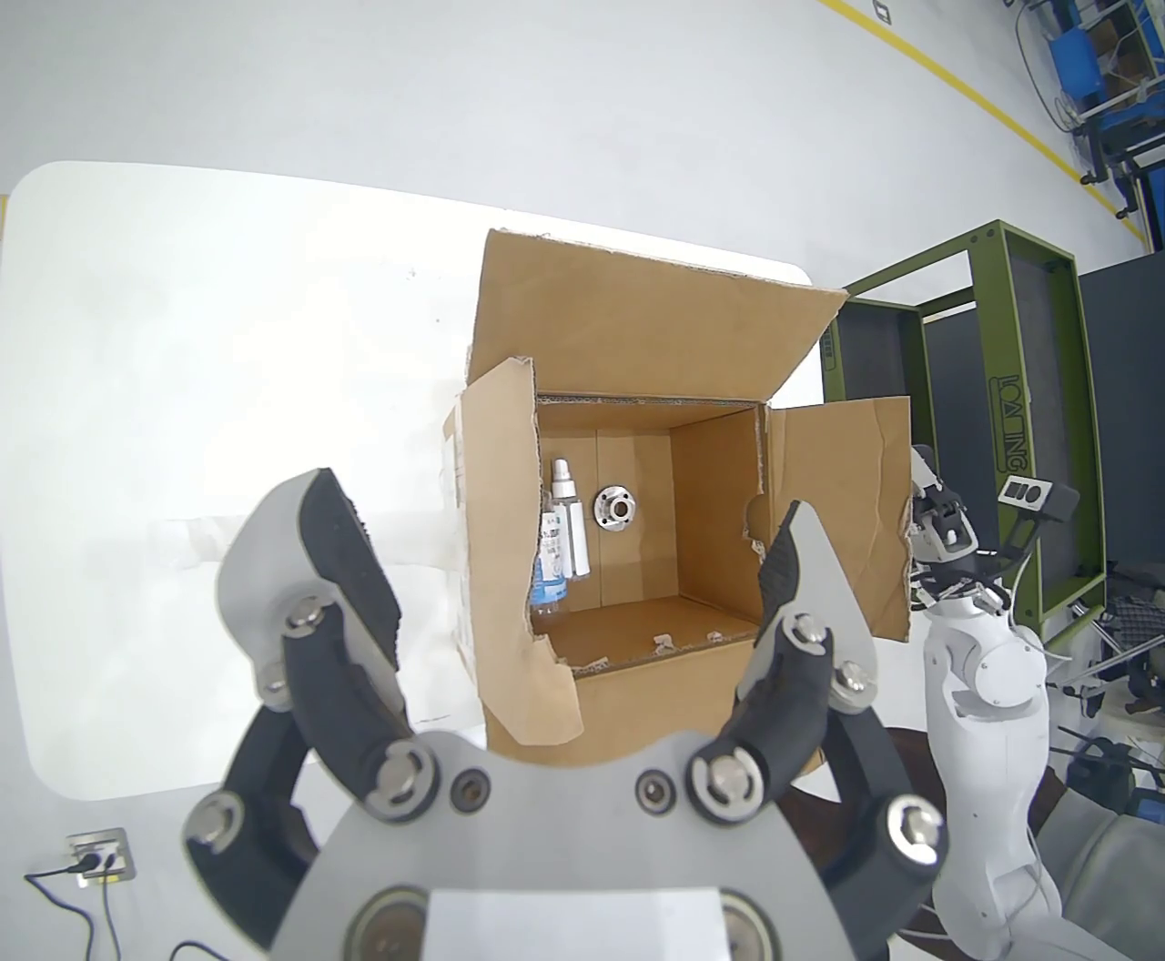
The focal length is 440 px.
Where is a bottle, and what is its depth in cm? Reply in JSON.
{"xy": [564, 495], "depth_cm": 49.6}
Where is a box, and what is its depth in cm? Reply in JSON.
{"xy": [641, 371], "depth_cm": 35.9}
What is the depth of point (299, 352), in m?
0.425
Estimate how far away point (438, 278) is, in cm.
47.8
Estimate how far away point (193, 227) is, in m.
0.390
